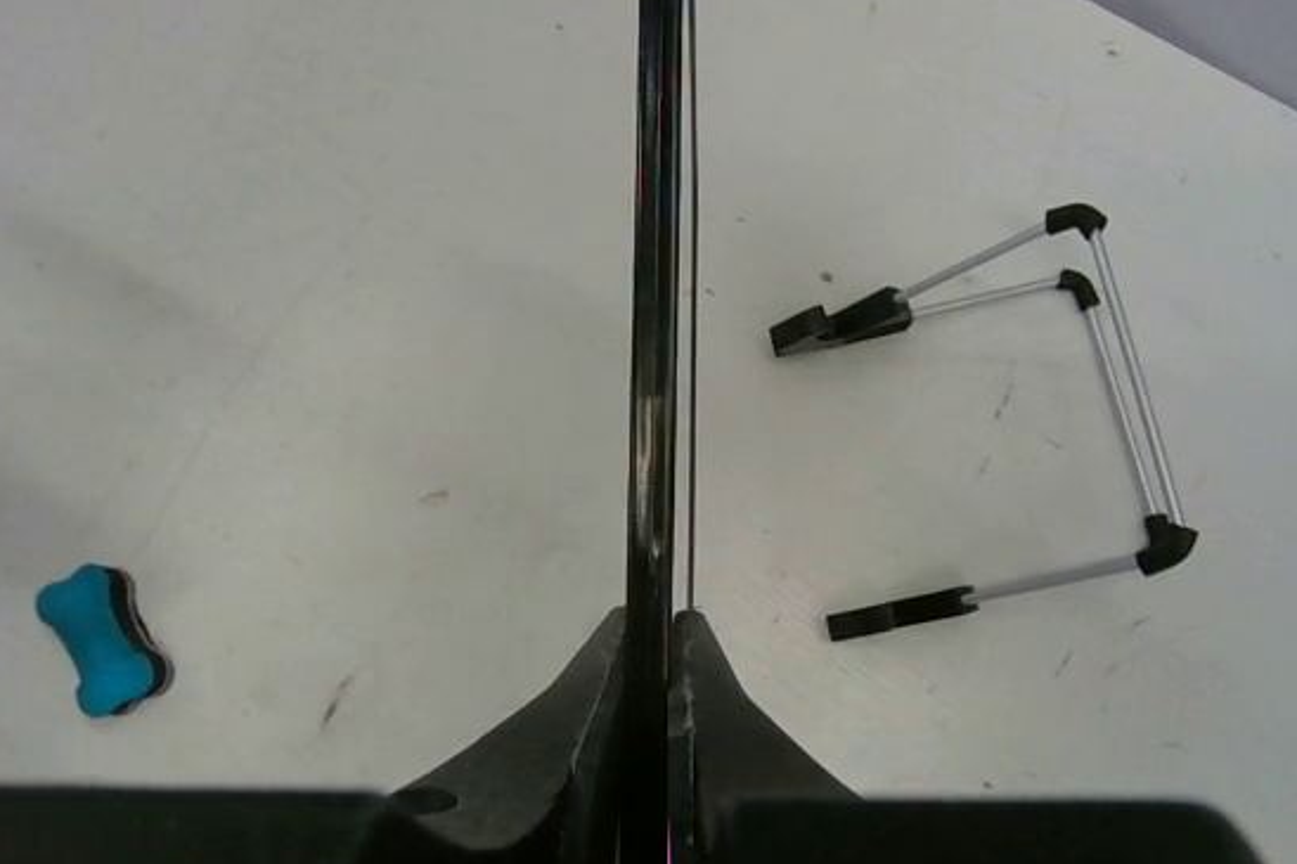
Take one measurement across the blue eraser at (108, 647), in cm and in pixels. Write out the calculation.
Physical size ≈ 7.3 cm
Opposite edges: (74, 573), (134, 705)
Size in pixels = √((134 - 74)² + (705 - 573)²) = 145 px
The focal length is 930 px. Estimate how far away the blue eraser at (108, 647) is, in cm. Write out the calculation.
Depth = focal length × physical size / size in pixels = 930 × 7.3 / 145 = 46.8 cm
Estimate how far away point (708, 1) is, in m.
0.51
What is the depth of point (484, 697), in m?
0.46
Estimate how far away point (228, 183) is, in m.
0.50
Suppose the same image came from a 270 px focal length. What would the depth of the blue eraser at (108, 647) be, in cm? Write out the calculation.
Depth = focal length × physical size / size in pixels = 270 × 7.3 / 145 = 13.6 cm
